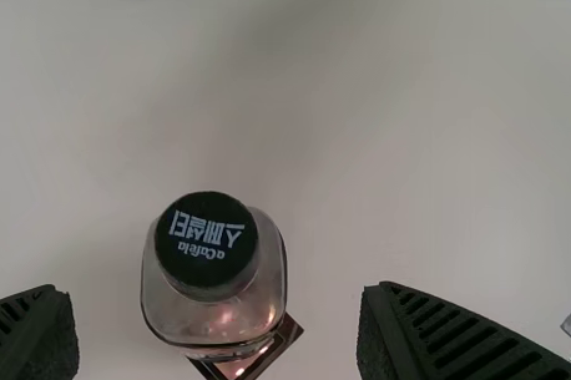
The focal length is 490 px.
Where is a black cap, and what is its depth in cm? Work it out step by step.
Pixel: (206, 233)
Endpoints: (188, 194), (224, 284)
Size in the image = sqrt((224 - 188)^2 + (284 - 194)^2) = 97 px
Actual size ≈ 3.9 cm
Depth = focal length * actual size / size in the image = 490 * 3.9 / 97 = 19.7 cm
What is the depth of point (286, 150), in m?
0.38
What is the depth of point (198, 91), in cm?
38.9
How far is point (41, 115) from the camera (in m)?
0.38
